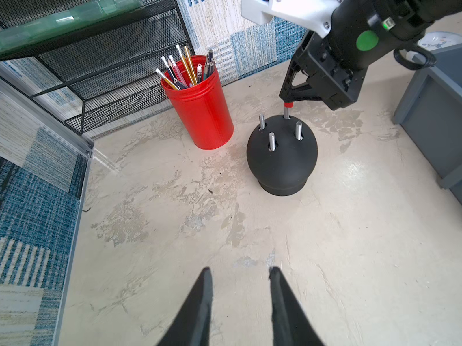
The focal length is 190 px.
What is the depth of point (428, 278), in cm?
25.1
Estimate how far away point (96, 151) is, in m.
0.535
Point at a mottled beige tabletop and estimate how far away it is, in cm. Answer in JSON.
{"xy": [364, 269], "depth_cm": 27.1}
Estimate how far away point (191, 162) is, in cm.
43.9
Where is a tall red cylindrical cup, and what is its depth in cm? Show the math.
Pixel: (201, 110)
Edge pixels: (179, 117), (226, 103)
Size in the image = sqrt((226 - 179)^2 + (117 - 103)^2) = 49 px
Actual size ≈ 9.7 cm
Distance = focal length * actual size / size in the image = 190 * 9.7 / 49 = 37.6 cm
